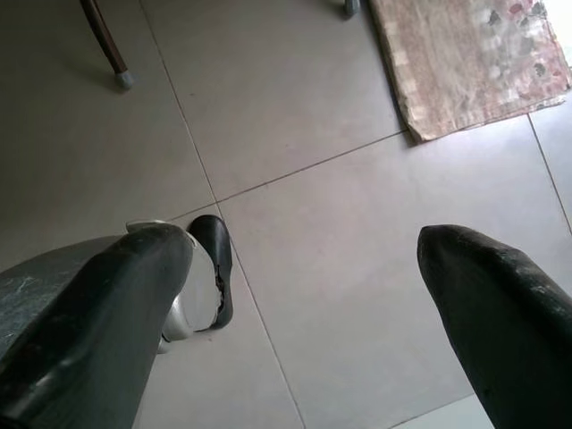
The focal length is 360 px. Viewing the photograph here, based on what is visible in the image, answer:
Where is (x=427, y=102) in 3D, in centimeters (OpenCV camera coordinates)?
(25.7, -19.7, 65.2)

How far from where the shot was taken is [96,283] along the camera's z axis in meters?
0.065

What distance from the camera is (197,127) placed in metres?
0.634

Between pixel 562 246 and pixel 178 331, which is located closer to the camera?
pixel 178 331

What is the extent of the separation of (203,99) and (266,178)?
0.177 m

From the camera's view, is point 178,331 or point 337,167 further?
point 337,167

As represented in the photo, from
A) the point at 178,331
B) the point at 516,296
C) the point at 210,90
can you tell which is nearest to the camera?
the point at 516,296

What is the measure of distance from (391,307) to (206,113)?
483mm

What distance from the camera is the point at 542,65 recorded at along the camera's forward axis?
65.8 centimetres

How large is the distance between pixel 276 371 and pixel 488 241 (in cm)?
64.8

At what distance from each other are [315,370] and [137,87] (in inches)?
23.53

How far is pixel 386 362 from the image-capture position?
0.662 m

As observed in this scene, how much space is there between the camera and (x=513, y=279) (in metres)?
0.066

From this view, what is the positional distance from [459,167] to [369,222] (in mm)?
196

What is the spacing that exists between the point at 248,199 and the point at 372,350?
1.172ft

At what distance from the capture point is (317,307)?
2.147ft

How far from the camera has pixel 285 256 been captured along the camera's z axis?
2.132ft

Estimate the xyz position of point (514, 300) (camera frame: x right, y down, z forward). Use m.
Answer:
(0.041, 0.016, 0.064)

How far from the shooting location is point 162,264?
86 millimetres

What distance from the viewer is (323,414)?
2.172 ft

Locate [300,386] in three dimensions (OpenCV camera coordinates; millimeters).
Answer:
(27, 321, 658)

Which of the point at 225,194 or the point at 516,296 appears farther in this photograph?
the point at 225,194

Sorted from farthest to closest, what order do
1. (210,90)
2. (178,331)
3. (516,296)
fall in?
(210,90)
(178,331)
(516,296)
